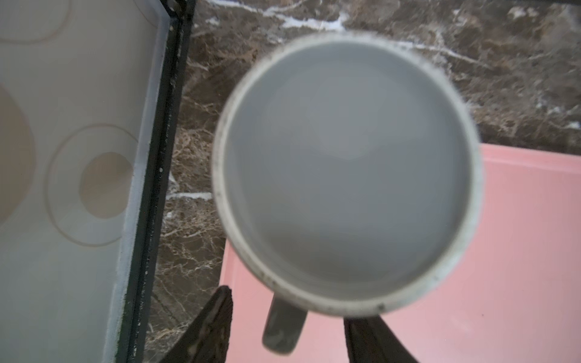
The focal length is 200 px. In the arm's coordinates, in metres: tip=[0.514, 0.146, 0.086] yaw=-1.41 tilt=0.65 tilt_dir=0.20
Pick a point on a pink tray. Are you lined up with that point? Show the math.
Pink tray: at (501, 313)
Spot straight below the gripper: (288, 266)
Error right in the image ≈ 0.163 m
Error up in the image ≈ -0.032 m
Image right, in the arm's axes = (cos(yaw), sin(yaw)) = (cos(-1.41), sin(-1.41)) = (0.160, -0.987)
Image up, in the arm's axes = (-sin(yaw), cos(yaw)) = (0.987, 0.160)
Move = error right × image right + error up × image up = 0.163 × (0.160, -0.987) + (-0.032) × (0.987, 0.160) = (-0.006, -0.166) m
Target = tip + move = (0.514, 0.146) + (-0.006, -0.166) = (0.508, -0.020) m
Length of the move = √((-0.006)² + (-0.166)²) = 0.166 m
Lined up (within 0.02 m)? 0.166 ≥ 0.02, so no
